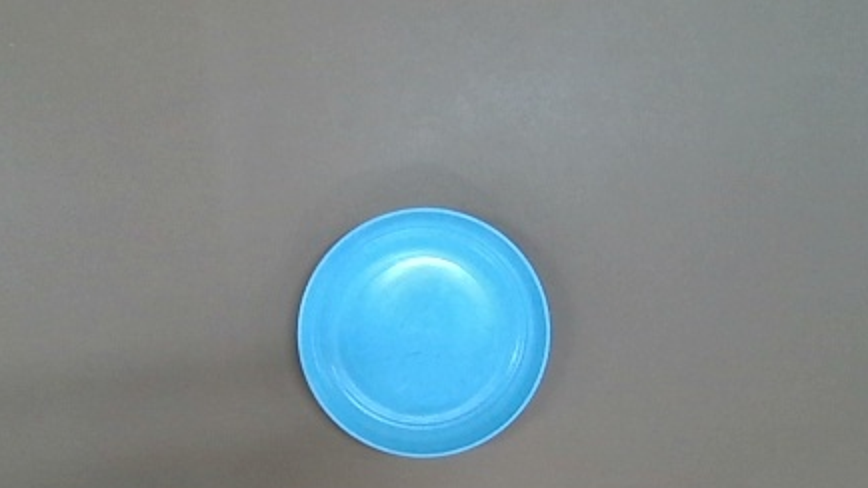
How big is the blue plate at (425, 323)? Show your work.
Actual span ≈ 19.6 cm
Edge pixels: (299, 333), (549, 333)
Span in pixels = 549 - 299 = 250 px
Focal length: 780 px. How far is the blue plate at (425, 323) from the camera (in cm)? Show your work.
Depth = focal length · actual span / span in pixels = 780 · 19.6 / 250 = 61.2 cm
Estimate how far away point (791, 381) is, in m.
0.630
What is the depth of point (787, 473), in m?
0.640
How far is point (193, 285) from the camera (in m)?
0.629
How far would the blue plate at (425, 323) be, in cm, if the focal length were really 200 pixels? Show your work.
Depth = focal length · actual span / span in pixels = 200 · 19.6 / 250 = 15.7 cm
